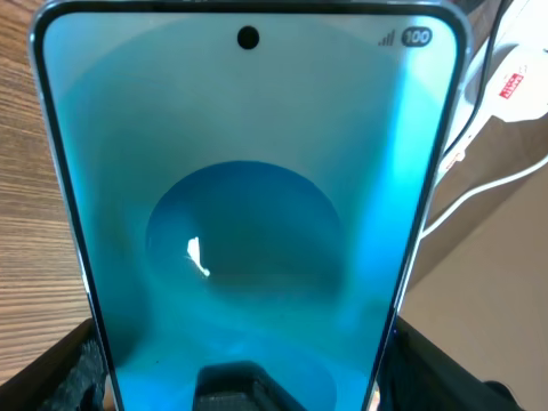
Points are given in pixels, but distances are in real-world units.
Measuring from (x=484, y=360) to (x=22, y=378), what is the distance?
2.626 feet

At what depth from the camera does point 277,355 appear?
9.0 cm

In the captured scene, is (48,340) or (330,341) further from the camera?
(48,340)

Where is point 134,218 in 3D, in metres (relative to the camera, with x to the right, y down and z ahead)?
(-0.028, 0.003, 0.071)

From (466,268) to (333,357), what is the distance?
0.734 metres

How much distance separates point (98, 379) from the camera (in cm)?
8.6

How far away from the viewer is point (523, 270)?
67.5cm

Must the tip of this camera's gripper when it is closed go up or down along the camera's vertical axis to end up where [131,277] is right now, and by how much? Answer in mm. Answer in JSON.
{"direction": "up", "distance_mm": 18}

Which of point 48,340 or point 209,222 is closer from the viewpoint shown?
point 209,222

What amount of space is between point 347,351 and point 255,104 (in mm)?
62

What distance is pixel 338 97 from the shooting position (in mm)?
66

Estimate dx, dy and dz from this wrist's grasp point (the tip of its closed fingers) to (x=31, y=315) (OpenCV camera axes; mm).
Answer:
(-143, 35, 123)

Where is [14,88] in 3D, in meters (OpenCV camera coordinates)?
(-0.099, -0.045, 0.132)

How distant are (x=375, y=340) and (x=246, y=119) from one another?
0.060 metres

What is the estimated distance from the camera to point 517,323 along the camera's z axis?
2.198ft

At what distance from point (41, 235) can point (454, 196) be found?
502 millimetres

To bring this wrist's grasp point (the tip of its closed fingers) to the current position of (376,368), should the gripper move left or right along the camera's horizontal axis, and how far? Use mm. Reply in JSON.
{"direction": "right", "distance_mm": 34}

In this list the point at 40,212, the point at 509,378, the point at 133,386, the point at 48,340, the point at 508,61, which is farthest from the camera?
the point at 509,378

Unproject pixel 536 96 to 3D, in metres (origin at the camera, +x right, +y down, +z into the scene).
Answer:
(0.186, -0.078, 0.279)

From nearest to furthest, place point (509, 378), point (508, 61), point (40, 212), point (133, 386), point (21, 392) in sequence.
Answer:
point (21, 392) < point (133, 386) < point (40, 212) < point (508, 61) < point (509, 378)

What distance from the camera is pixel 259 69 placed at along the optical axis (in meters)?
0.063

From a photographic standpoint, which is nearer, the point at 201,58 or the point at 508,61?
the point at 201,58

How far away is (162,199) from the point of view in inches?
2.78

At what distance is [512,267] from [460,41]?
0.746 m

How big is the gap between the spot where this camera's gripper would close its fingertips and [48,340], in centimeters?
21.8

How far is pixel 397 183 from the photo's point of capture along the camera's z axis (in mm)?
73

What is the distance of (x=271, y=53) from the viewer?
0.205 feet
